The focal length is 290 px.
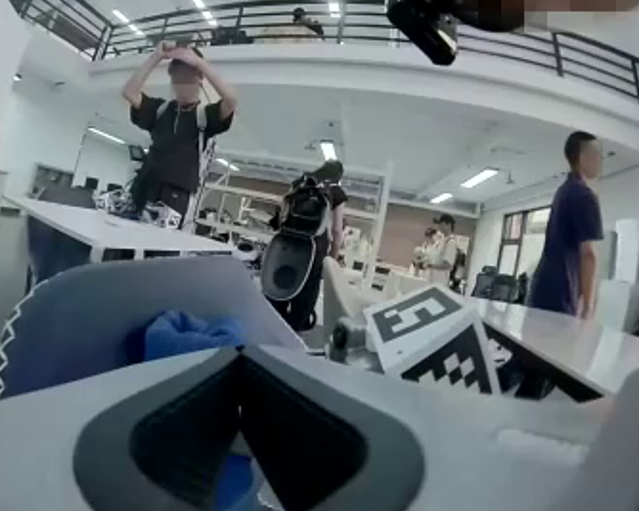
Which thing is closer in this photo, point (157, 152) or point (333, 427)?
point (333, 427)

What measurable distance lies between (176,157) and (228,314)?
54.18 inches

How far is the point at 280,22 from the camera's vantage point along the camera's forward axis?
304.6 centimetres

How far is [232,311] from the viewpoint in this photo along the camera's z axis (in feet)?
0.942

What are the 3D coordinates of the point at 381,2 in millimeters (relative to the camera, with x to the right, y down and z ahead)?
(898, -2848, 2659)

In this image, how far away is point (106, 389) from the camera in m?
0.092

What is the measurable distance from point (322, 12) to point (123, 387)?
4.129 metres

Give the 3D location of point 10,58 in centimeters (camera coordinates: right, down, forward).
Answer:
(-245.2, -155.9, 113.1)

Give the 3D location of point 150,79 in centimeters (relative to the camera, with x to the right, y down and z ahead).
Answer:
(-221.6, -237.9, 298.2)

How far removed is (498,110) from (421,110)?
775 millimetres

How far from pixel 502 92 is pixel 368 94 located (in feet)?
4.429

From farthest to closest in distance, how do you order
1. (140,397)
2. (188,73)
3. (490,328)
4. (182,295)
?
(188,73) → (490,328) → (182,295) → (140,397)

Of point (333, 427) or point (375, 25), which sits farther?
point (375, 25)

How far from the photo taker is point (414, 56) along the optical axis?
2.467 meters

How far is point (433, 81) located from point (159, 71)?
3.367 meters

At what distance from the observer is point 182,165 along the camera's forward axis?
136.3 centimetres

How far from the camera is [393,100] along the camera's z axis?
276.8cm

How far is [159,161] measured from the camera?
1.311m

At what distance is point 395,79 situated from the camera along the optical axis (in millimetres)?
2586

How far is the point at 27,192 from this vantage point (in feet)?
11.691

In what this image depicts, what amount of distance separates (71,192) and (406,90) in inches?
116.43

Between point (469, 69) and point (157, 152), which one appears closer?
point (157, 152)

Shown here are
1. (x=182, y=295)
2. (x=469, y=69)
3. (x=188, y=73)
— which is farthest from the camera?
(x=469, y=69)
